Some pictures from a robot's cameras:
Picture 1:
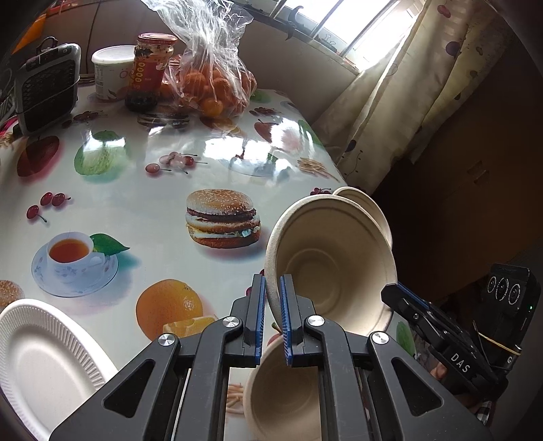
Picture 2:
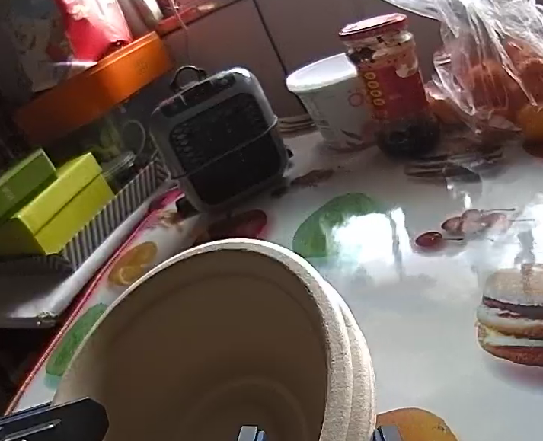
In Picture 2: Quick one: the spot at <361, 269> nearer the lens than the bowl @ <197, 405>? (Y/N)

N

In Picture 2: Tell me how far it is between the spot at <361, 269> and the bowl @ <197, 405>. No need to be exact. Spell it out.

Eighteen centimetres

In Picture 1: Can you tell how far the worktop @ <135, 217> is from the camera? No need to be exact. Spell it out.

Nineteen centimetres

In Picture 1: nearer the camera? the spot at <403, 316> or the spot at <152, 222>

The spot at <403, 316>

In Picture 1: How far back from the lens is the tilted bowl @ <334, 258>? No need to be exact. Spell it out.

Nineteen centimetres

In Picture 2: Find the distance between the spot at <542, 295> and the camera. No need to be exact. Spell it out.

Twenty-four centimetres

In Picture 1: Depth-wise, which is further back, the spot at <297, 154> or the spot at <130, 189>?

The spot at <297, 154>

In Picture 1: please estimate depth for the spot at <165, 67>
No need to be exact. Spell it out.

Twenty-two centimetres

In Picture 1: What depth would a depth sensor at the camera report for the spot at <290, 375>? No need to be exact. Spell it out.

Eighteen centimetres

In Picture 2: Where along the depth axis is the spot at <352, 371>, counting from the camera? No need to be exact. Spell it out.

Eleven centimetres

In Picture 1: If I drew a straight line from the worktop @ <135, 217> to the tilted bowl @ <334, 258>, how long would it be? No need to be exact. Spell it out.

Twenty-one centimetres

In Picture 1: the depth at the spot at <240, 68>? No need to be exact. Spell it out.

Thirty-three centimetres

